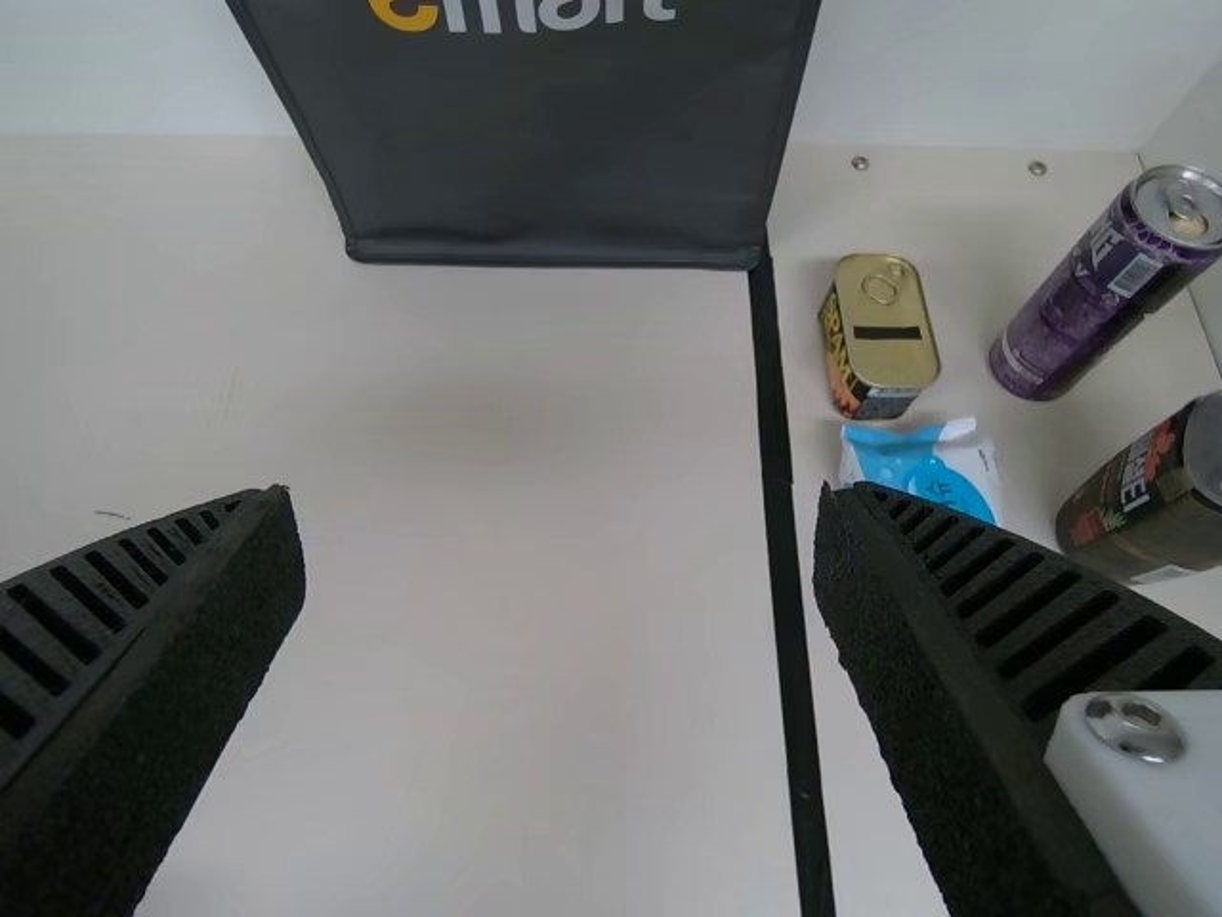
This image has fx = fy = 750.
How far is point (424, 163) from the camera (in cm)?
46.4
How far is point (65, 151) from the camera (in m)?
0.581
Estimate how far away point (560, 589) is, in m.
0.443
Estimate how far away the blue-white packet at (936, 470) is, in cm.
40.9
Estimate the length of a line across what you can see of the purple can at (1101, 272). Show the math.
Real span ≈ 5.3 cm
Endpoints: (1077, 245), (1141, 318)
Apparent span = √((1141 - 1077)² + (318 - 245)²) = 97 px
